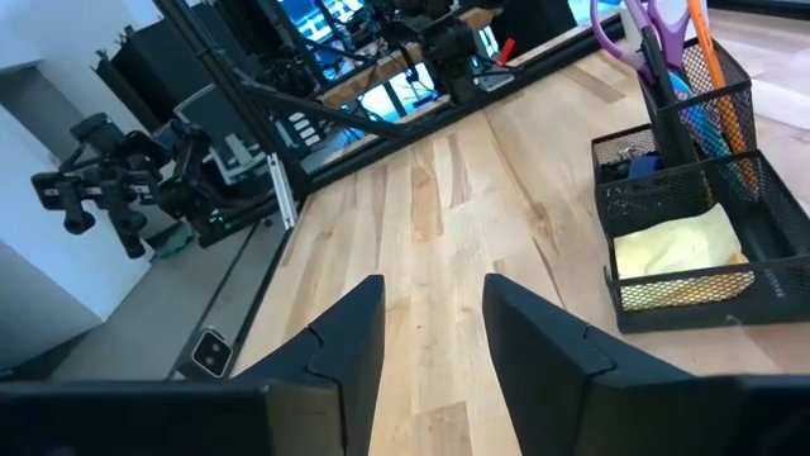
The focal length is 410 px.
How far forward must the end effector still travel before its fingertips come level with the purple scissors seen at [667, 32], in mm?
266 mm
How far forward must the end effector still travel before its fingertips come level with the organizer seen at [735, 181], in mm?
187 mm
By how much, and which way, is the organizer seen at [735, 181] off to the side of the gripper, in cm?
22.6 cm to the right
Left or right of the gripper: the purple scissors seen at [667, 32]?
Right
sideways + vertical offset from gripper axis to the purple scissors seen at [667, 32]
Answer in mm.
202 mm to the right / 88 mm up
